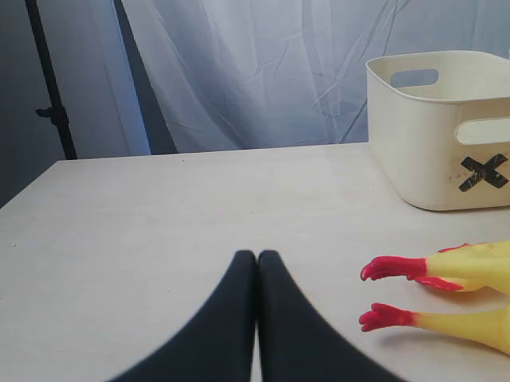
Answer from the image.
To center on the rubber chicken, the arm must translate right.
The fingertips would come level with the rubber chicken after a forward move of 20.4 centimetres.
